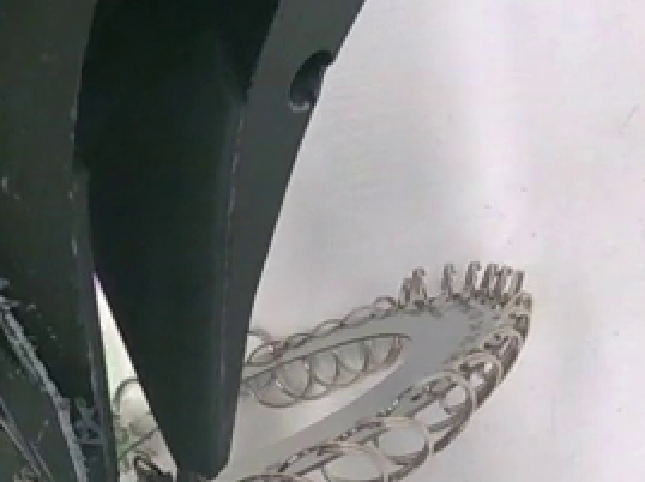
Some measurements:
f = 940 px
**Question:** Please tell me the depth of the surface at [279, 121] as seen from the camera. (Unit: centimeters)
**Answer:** 13.2cm

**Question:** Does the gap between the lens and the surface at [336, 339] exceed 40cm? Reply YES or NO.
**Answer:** NO

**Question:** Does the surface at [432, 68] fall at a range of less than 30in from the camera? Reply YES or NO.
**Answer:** YES

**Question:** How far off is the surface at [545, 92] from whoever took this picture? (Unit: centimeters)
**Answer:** 32.5cm

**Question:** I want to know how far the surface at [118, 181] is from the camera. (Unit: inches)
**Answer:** 5.2in

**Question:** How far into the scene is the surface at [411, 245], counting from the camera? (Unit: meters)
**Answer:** 0.315m

